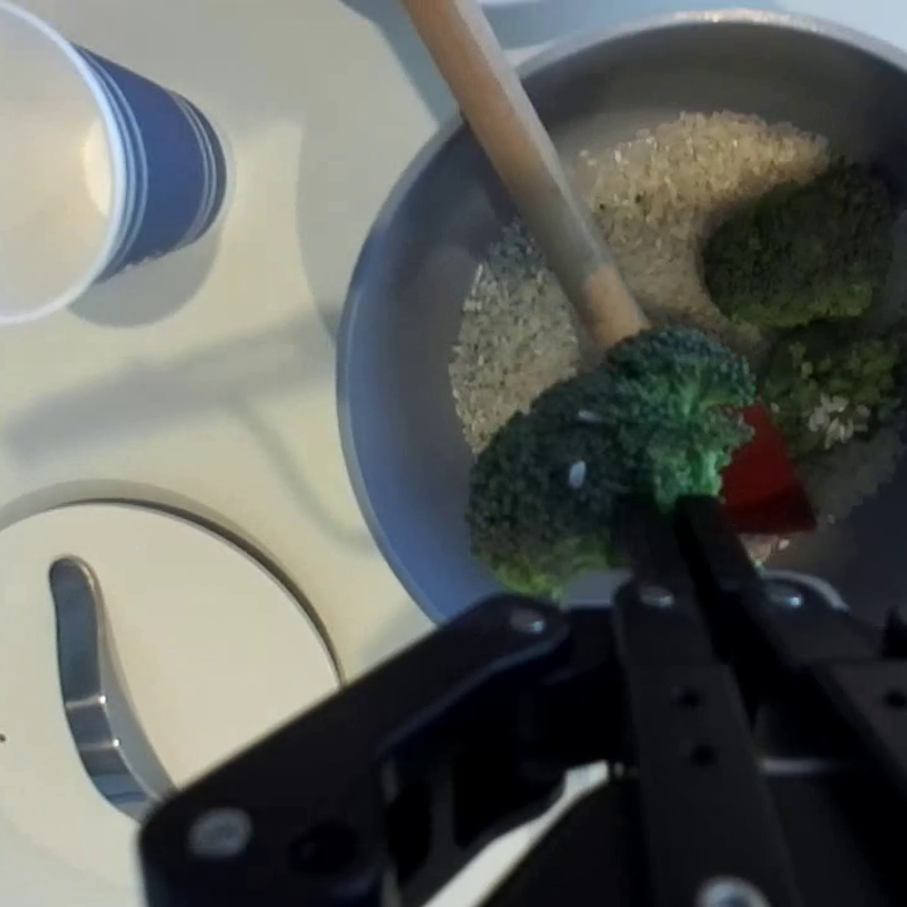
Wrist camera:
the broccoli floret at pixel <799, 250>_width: 7 centimeters
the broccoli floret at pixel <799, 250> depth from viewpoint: 31 centimeters
